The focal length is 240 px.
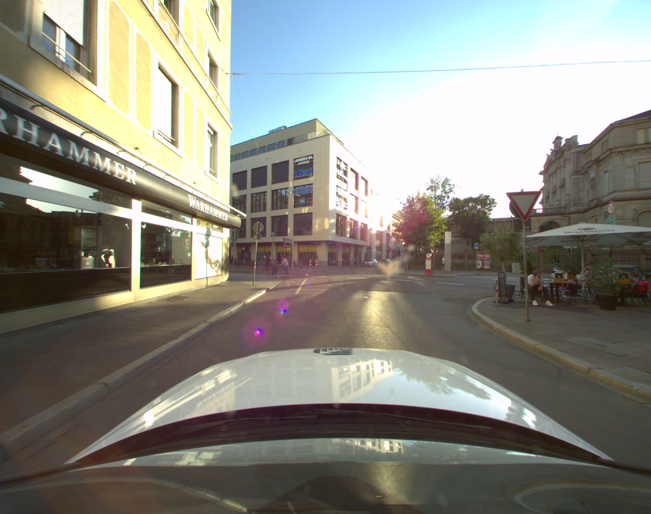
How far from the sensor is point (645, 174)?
25.8m

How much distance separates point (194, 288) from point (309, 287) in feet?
16.7

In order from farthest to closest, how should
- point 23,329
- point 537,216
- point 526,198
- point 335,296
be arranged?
point 537,216 > point 335,296 > point 526,198 > point 23,329

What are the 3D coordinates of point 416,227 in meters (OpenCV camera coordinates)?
(10.89, -3.54, 30.87)

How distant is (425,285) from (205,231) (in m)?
11.5

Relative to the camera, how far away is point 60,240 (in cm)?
926

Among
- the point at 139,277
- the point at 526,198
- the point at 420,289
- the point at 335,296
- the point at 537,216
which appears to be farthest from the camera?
the point at 537,216

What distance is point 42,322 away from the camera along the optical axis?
4544 mm

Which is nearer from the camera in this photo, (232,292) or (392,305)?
(392,305)

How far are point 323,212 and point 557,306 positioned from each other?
30.2 meters

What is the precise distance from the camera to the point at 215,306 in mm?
7249

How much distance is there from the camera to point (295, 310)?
23.2ft

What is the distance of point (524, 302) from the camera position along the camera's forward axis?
28.7 ft

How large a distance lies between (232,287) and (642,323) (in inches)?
517

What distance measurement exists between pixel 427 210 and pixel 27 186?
107 ft

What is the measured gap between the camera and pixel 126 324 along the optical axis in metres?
5.13

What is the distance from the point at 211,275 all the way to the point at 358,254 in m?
38.3

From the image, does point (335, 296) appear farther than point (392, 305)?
Yes

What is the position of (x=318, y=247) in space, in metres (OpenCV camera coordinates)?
(-1.86, -1.20, 37.70)

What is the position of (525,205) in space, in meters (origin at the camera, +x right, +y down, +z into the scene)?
(4.78, -1.22, 5.97)

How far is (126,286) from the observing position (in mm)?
6502

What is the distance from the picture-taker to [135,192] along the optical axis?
645 cm
